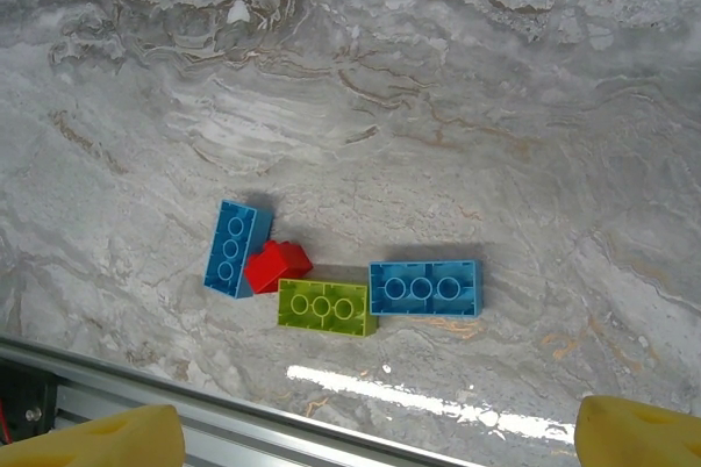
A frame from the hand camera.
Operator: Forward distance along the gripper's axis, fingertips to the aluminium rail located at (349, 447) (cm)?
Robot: 14.9
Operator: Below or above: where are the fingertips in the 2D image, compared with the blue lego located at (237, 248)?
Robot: Below
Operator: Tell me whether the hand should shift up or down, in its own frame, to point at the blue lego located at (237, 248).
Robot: down
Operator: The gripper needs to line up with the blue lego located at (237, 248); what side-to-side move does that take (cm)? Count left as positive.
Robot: 9.4
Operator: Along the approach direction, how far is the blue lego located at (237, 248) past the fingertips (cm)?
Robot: 21.4
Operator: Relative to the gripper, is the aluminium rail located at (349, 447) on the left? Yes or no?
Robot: Yes
